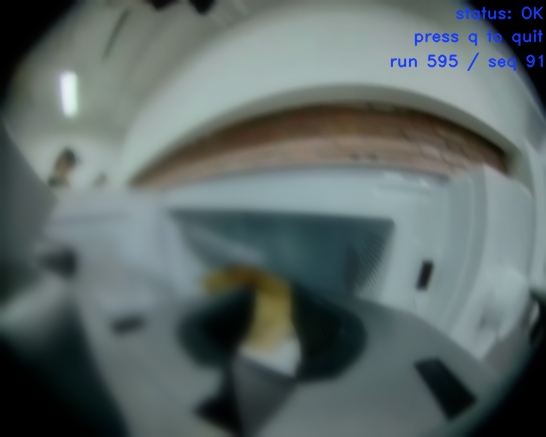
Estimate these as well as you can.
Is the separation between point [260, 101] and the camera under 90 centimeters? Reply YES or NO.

YES

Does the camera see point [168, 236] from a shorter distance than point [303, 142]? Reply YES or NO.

YES

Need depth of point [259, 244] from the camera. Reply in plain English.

The camera is 39.3 centimeters from point [259, 244].

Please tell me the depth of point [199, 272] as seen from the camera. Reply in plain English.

Point [199, 272] sits about 23.8 centimeters away.

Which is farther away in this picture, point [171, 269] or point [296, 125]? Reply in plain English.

Point [296, 125] is further.

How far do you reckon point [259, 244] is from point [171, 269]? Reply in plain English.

25.1 centimeters

